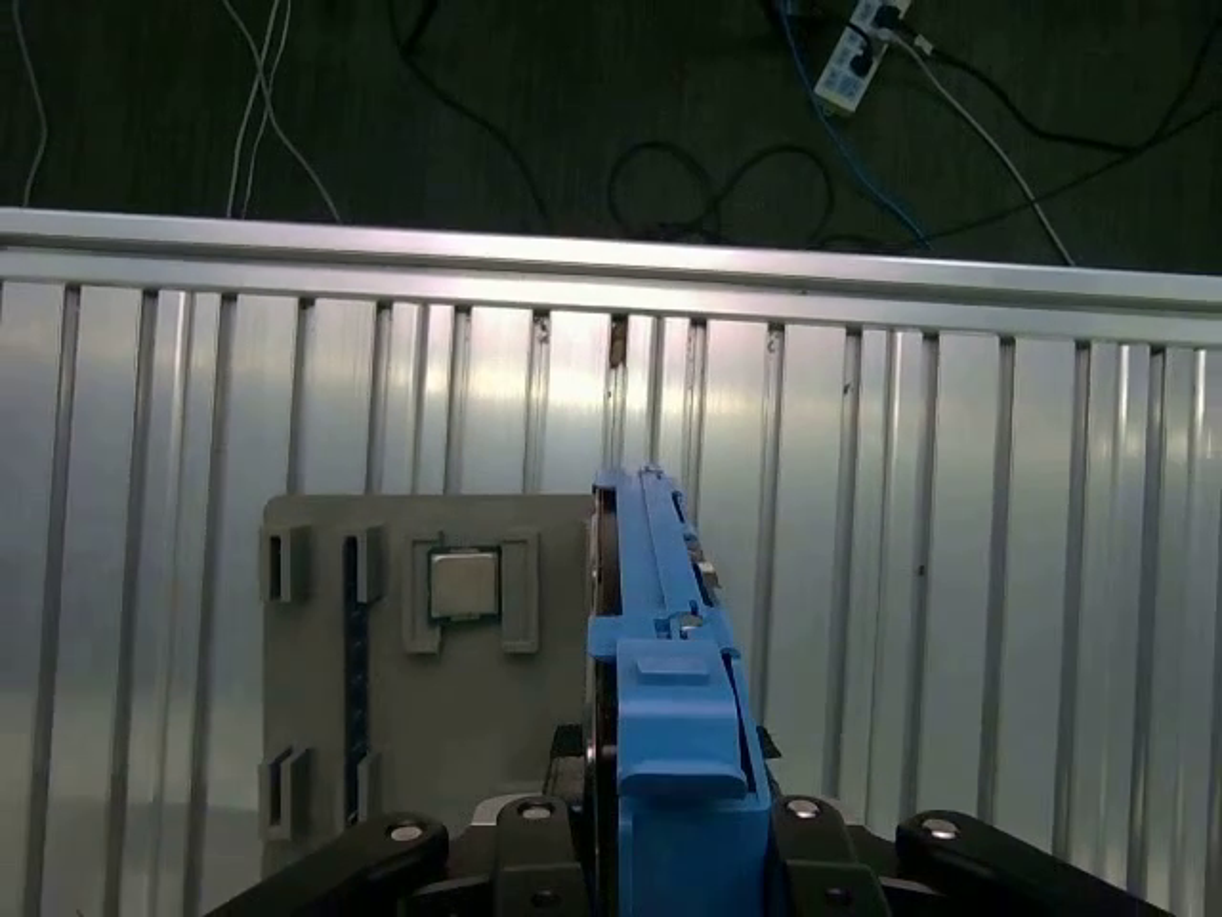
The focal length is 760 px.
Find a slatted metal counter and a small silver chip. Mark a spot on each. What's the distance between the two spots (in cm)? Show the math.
Slatted metal counter: pixel (955, 574), depth ≈ 38.6 cm
Small silver chip: pixel (463, 583), depth ≈ 36.5 cm
Difference across the image ≈ 24.8 cm
Depth difference = 38.6 − 36.5 = 2.1 cm
Straight-line distance = √(difference across the image² + depth difference²) = √(24.8² + 2.1²) = 24.9 cm
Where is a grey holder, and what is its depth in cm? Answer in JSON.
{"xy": [497, 726], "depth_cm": 37.2}
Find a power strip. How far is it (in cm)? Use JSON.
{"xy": [844, 73], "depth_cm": 122.8}
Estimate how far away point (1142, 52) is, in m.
1.259
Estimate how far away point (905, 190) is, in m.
1.247
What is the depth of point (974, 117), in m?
1.250
